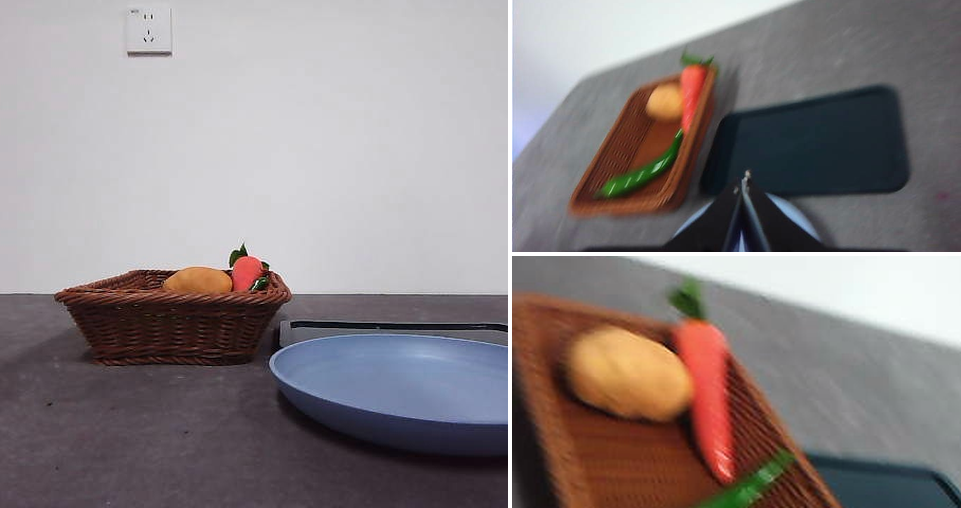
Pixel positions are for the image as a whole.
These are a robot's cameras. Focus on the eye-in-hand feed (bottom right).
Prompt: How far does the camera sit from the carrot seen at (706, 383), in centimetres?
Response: 51.4 cm.

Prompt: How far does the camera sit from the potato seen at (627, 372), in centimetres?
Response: 47.3 cm.

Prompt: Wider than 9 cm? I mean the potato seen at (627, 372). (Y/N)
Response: N.

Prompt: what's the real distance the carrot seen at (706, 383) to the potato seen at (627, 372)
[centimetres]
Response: 6.7 cm.

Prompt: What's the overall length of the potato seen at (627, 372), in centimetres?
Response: 9.6 cm.

